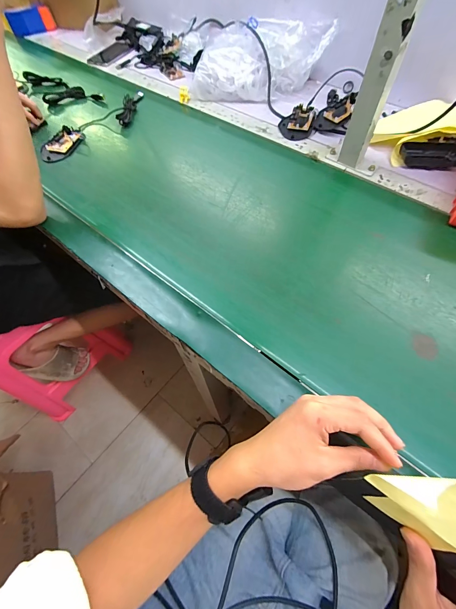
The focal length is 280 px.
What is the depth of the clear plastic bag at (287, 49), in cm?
66.3
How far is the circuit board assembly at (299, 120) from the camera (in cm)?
60.6
